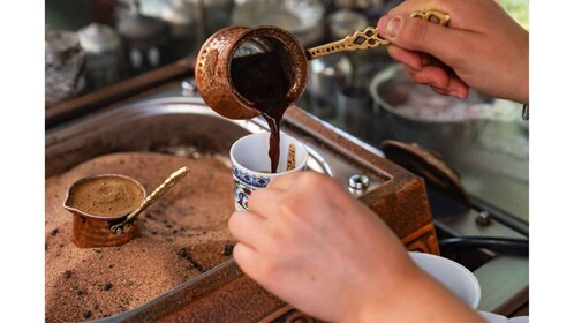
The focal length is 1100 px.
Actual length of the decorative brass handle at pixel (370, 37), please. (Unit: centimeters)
I'd put the decorative brass handle at pixel (370, 37) at 12.1 cm.
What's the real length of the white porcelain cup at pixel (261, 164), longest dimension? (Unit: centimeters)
I make the white porcelain cup at pixel (261, 164) about 6.5 cm.
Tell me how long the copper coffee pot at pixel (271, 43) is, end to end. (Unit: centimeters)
close to 20.9 cm
